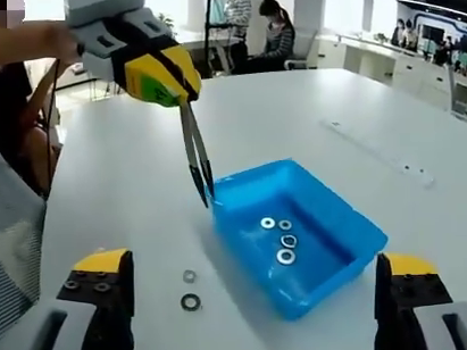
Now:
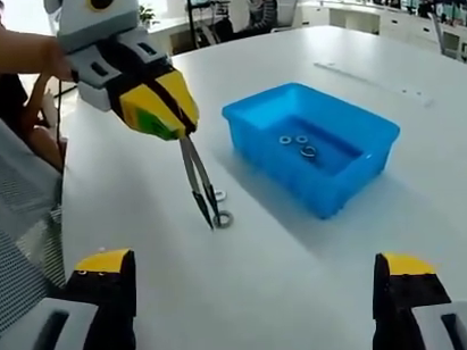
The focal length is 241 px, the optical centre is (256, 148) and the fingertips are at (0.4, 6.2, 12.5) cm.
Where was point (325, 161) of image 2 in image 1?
[304, 257]
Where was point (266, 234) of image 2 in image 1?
[229, 327]
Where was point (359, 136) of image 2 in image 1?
[346, 234]
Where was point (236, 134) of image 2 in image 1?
[216, 213]
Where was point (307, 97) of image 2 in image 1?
[299, 177]
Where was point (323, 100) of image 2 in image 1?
[315, 186]
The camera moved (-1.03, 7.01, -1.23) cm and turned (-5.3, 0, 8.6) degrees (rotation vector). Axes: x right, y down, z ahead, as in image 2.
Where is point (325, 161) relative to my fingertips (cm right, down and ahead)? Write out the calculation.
Match in image 1: (304, 257)
Lens distortion: too large to triangulate
Estimated depth ≈ 26.4 cm
Right of the camera ≈ 7.8 cm
Down from the camera ≈ 1.6 cm
Offset = (right, down, depth) - fingertips = (7.8, 1.6, 26.4) - (0.4, 6.2, 12.5) = (7.4, -4.6, 13.9) cm
Between the fingers? no
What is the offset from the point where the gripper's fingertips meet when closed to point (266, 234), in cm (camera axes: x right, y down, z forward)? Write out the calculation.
Match in image 1: (229, 327)
Lens distortion: too large to triangulate
Estimated depth ≈ 19.7 cm
Right of the camera ≈ 0.8 cm
Down from the camera ≈ 7.4 cm
Offset = (right, down, depth) - fingertips = (0.8, 7.4, 19.7) - (0.4, 6.2, 12.5) = (0.4, 1.2, 7.2) cm
Between the fingers? no
